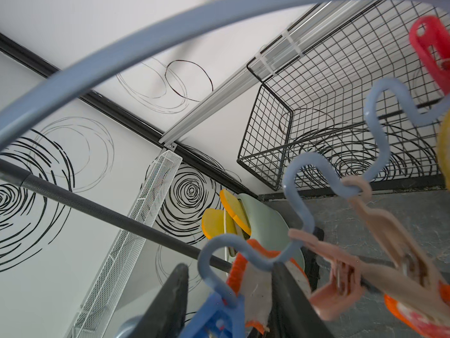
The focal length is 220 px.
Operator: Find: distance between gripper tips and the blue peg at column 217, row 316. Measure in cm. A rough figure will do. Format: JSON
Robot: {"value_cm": 2}
